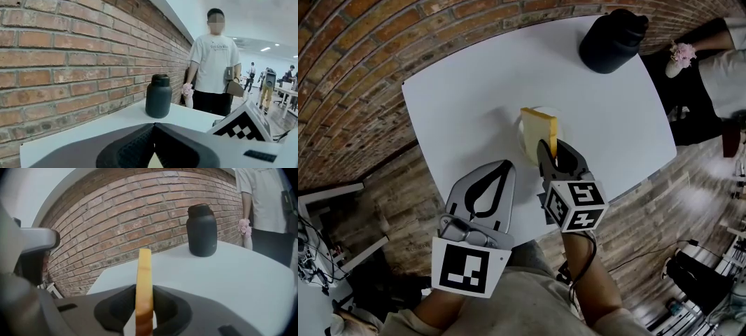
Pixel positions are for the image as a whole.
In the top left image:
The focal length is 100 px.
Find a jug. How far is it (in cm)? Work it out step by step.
Location: (158, 96)
Edge pixels: (146, 94), (171, 96)
Size in the image = √((171 - 146)² + (96 - 94)²) = 25 px
Actual size ≈ 12.9 cm
Distance from the camera = focal length × actual size / size in the image = 100 × 12.9 / 25 = 51.6 cm
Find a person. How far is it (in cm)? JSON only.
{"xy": [212, 71], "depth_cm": 90.3}
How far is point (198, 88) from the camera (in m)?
1.00
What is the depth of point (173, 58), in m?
1.15
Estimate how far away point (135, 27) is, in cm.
54.4
